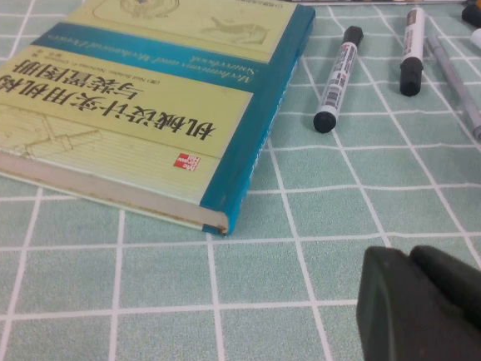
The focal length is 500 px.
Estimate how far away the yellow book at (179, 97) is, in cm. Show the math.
True size ≈ 18.9 cm
Opposite edges: (19, 54), (272, 122)
Apparent size = √((272 − 19)² + (122 − 54)²) = 262 px
Depth = focal length × true size / apparent size = 500 × 18.9 / 262 = 36.1 cm
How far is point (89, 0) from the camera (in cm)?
43.6
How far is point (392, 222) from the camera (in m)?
0.292
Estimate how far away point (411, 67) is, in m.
0.398
